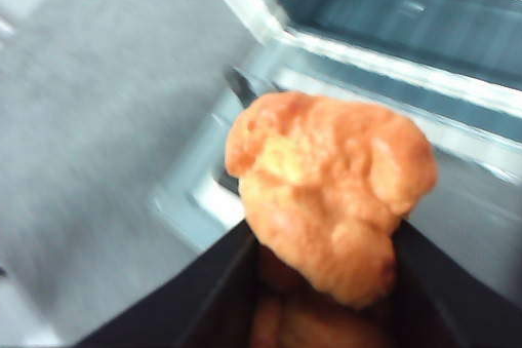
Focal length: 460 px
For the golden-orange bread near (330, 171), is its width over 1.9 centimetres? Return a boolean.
True

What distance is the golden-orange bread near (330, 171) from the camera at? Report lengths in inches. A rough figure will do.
Approximately 4 inches.

